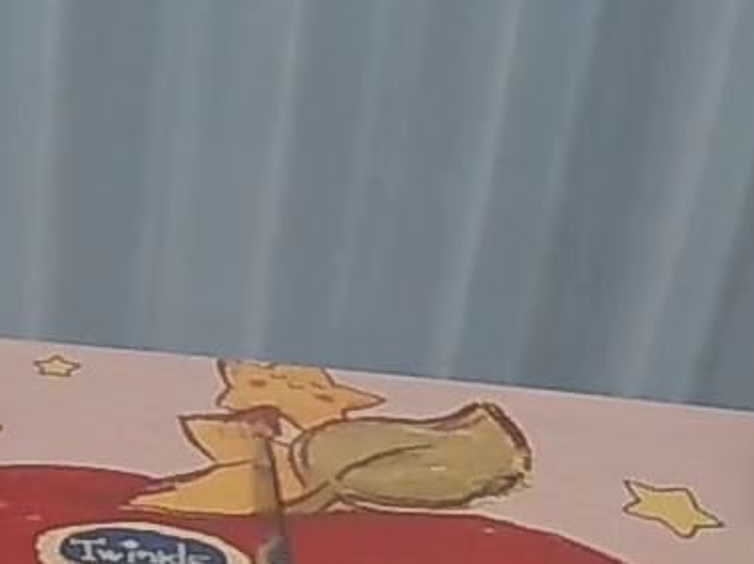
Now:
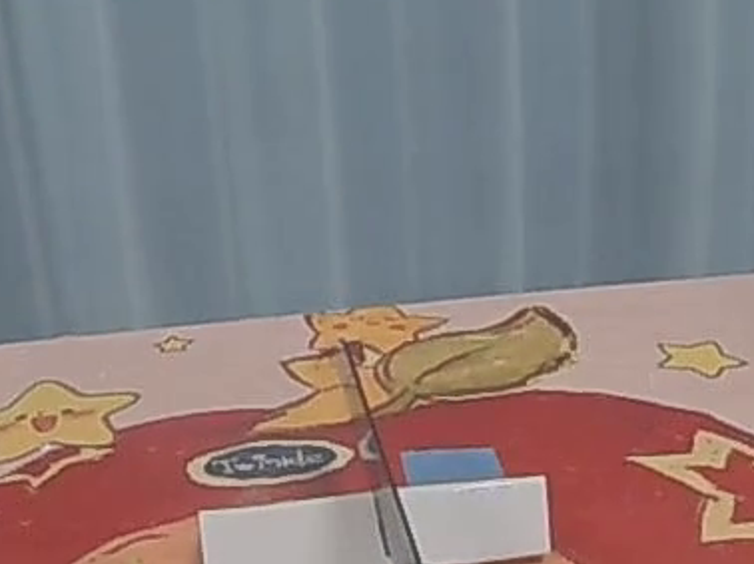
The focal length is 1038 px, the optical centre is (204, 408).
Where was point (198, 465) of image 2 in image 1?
[52, 541]
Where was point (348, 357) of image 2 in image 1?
[260, 426]
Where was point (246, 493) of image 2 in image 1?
out of view
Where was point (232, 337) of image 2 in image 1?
[127, 371]
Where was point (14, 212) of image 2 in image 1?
out of view
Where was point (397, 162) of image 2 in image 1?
[346, 196]
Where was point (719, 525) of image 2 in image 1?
out of view
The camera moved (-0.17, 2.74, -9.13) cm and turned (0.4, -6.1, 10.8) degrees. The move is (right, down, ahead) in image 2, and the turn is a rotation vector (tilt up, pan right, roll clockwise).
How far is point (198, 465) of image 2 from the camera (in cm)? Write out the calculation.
Same point in image 1: (52, 541)
Lens distortion: small
With the camera's turn undone = (52, 541) rotated by (-0.4, 6.1, -10.8) degrees = (191, 563)
Parallax in y = 563 - 465 = 98 px
Pixels from centre = 563 - 408 = 155 px
Depth = (focal length * move down - pixels from centre * move ahead) / parallax = (1038 * 2.74 - 155 * (-9.13)) / 98 = (2844.12 - (-1415.15)) / 98 = 4259.27 / 98 = 43.5 cm
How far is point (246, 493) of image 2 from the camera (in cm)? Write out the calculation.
Same point in image 1: out of view, so can't triangulate
Estimated depth ≈ 39.9 cm
